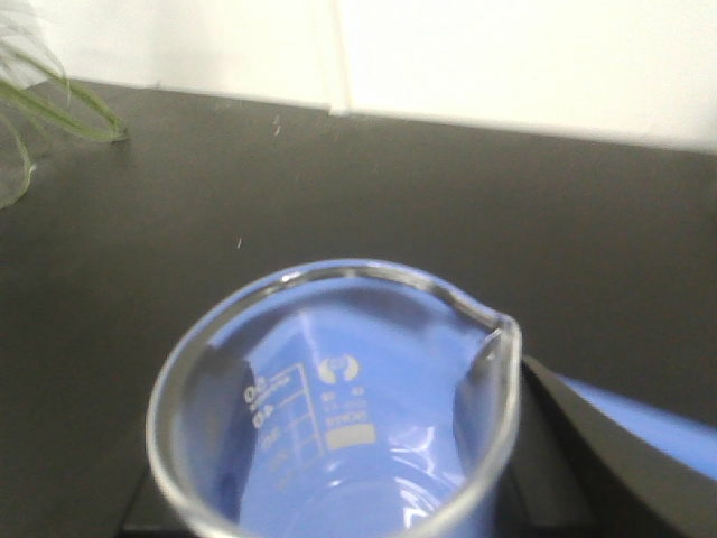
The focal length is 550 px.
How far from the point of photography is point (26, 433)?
0.327 metres

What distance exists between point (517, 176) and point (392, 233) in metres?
0.140

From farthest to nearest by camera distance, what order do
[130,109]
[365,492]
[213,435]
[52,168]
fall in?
[130,109] → [52,168] → [365,492] → [213,435]

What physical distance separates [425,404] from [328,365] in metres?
0.022

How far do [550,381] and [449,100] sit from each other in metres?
0.560

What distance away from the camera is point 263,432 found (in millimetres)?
111

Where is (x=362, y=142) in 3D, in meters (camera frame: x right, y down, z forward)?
(0.005, -0.123, 0.623)

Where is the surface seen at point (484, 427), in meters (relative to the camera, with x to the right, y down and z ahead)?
(0.021, 0.030, 0.095)

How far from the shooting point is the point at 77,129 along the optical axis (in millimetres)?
761

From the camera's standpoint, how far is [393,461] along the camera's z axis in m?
0.126

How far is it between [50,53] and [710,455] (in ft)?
3.879

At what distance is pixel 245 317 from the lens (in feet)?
0.343

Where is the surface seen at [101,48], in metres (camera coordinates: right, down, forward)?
(-0.443, -0.350, 0.963)

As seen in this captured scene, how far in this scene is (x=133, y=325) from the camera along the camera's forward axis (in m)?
0.400

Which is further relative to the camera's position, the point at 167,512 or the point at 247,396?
the point at 247,396

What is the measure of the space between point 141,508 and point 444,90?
600 millimetres

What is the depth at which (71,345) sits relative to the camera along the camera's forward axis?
391 millimetres

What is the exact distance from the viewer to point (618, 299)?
14.12 inches

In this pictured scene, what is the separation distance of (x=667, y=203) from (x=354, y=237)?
0.249m

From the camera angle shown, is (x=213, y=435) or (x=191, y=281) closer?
(x=213, y=435)

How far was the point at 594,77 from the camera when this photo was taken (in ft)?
1.708

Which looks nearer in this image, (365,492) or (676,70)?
(365,492)

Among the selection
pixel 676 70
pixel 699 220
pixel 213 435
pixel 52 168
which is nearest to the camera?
pixel 213 435
